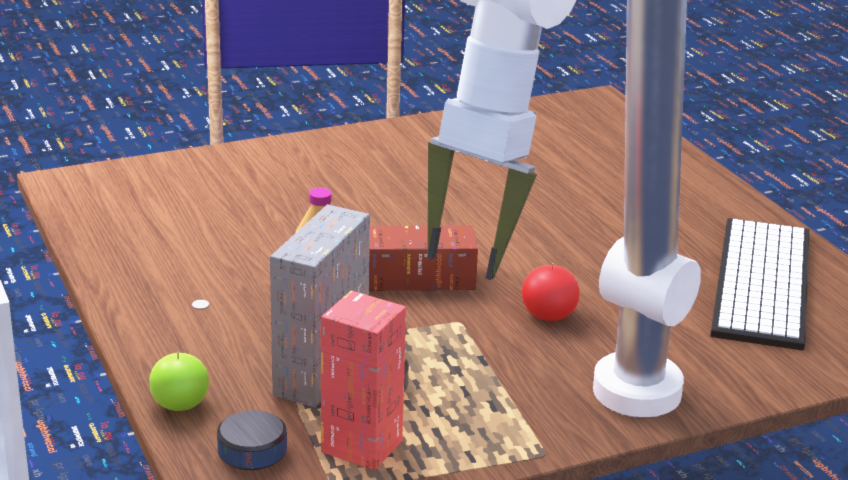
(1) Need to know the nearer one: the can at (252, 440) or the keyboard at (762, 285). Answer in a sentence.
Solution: Between the can at (252, 440) and the keyboard at (762, 285), the one that comes first in depth is the can.
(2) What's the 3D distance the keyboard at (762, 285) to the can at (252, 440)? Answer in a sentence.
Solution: The straight-line distance between the keyboard at (762, 285) and the can at (252, 440) is 84 centimetres.
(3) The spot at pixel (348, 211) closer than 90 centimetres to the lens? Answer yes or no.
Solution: No
